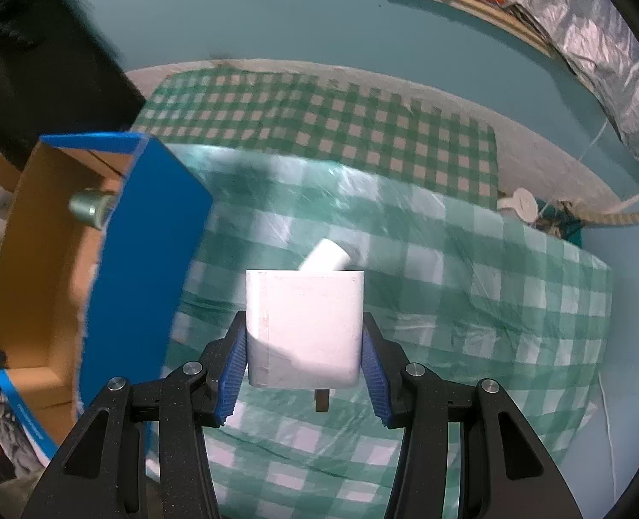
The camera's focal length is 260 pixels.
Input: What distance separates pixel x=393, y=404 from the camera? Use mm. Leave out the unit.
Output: 64
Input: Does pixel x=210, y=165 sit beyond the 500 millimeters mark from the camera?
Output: no
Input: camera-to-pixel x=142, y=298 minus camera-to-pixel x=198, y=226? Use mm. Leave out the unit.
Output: -58
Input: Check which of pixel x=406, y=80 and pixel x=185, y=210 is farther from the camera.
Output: pixel x=406, y=80
